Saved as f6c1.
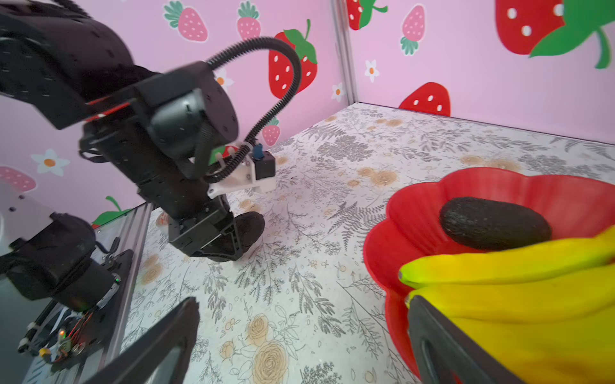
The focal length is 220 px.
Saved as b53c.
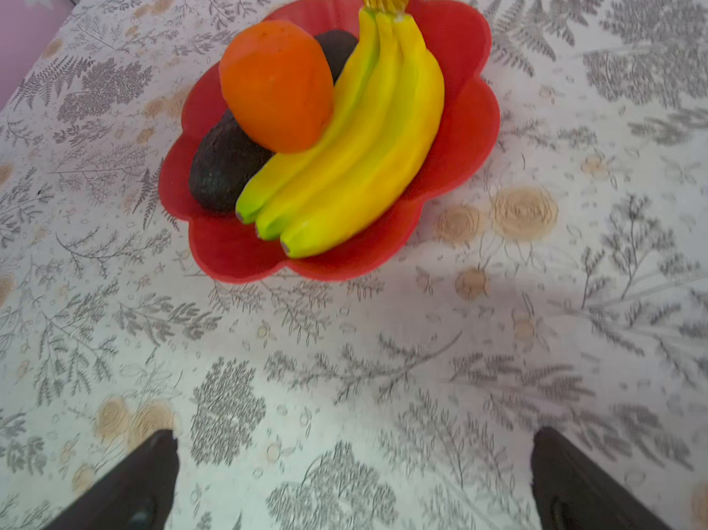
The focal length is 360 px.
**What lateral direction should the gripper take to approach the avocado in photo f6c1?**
Right

